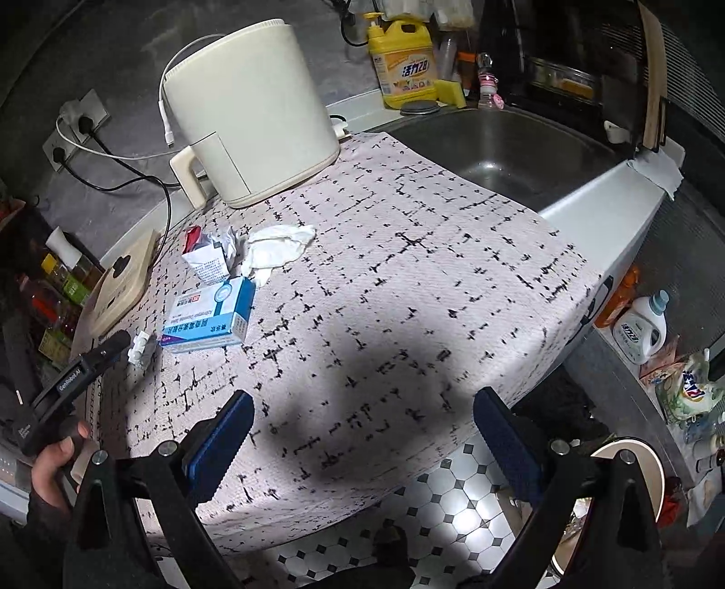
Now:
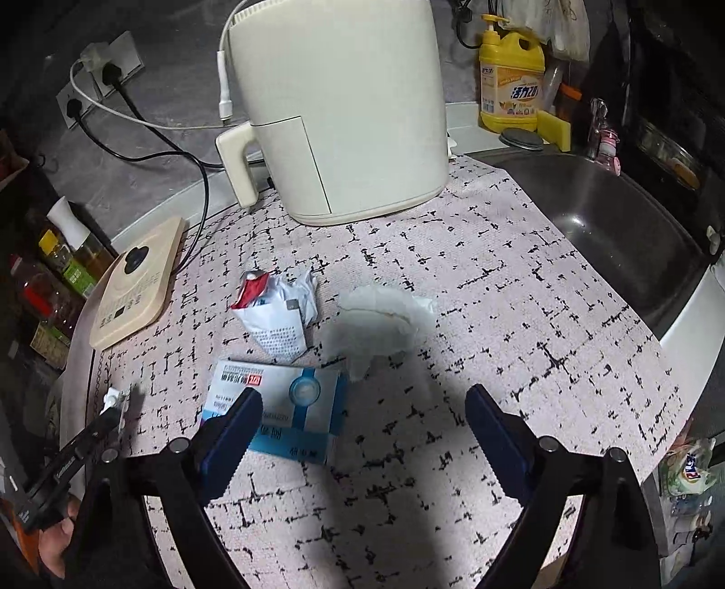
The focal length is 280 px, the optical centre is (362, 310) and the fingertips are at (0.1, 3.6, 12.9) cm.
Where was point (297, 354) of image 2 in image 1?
[222, 277]
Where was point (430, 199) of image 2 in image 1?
[325, 168]
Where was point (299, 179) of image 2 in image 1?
[224, 175]
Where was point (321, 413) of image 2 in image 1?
[231, 302]
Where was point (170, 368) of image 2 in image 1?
[148, 325]
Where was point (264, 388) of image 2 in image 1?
[200, 300]
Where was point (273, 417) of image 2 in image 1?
[204, 314]
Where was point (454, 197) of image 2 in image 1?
[343, 162]
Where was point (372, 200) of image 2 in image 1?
[277, 178]
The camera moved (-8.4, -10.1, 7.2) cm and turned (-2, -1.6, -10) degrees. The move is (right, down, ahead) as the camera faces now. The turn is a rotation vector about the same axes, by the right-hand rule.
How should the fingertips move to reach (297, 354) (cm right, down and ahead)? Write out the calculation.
Same point in image 1: (222, 277)
Lens distortion: too large to triangulate
Estimated depth ≈ 20.0 cm
Right of the camera ≈ -4.8 cm
Down from the camera ≈ 3.2 cm
Offset = (right, down, depth) - fingertips = (-4.8, 3.2, 20.0) - (0.1, 3.6, 12.9) = (-4.9, -0.4, 7.1) cm
Between the fingers? no
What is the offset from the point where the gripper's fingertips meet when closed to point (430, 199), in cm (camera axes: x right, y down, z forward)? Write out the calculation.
Same point in image 1: (325, 168)
Lens distortion: too large to triangulate
Estimated depth ≈ 29.1 cm
Right of the camera ≈ 7.7 cm
Down from the camera ≈ -12.5 cm
Offset = (right, down, depth) - fingertips = (7.7, -12.5, 29.1) - (0.1, 3.6, 12.9) = (7.6, -16.1, 16.2) cm
Between the fingers? no
